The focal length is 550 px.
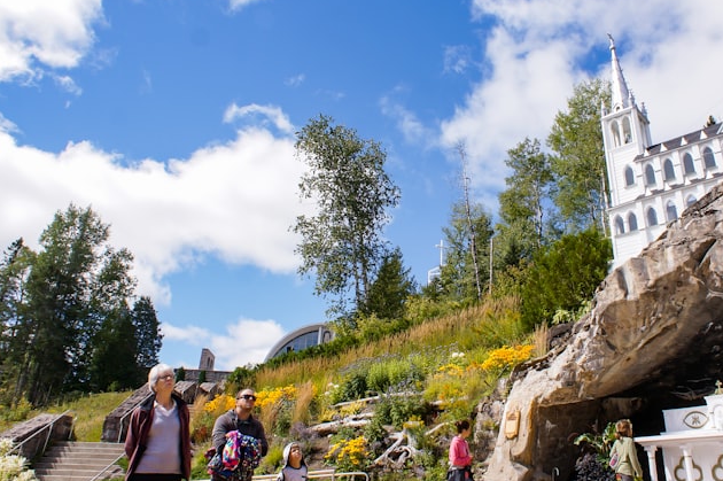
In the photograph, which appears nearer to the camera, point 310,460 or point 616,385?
point 616,385

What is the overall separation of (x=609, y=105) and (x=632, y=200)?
9.35 m

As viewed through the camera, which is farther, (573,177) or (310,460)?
(573,177)

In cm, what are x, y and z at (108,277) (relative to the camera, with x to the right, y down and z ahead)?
(-1951, 272, 4629)

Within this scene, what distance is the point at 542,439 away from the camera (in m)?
8.69

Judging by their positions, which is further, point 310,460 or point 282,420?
point 282,420

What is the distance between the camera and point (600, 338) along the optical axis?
811cm

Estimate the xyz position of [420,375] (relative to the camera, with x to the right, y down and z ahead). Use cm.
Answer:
(160, 349, 1451)

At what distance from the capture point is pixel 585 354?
26.8 feet

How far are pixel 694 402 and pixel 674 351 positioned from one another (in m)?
1.45

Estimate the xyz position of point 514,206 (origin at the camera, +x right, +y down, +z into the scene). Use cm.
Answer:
(1016, -228, 3524)

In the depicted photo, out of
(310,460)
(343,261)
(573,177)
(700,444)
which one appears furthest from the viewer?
(573,177)

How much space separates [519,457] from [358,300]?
64.9 ft

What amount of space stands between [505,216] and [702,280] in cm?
2957

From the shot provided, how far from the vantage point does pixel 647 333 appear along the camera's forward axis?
780 cm

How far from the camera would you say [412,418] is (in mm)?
11388

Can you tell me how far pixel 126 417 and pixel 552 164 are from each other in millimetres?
28877

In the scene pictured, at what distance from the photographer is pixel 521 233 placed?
32759mm

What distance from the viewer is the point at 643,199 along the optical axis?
3078 centimetres

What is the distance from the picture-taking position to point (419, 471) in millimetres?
10100

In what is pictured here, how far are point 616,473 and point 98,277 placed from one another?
45.0 metres

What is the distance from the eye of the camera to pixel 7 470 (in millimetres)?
2660

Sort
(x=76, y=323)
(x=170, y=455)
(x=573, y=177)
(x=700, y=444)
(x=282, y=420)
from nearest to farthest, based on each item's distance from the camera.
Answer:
(x=170, y=455) < (x=700, y=444) < (x=282, y=420) < (x=573, y=177) < (x=76, y=323)
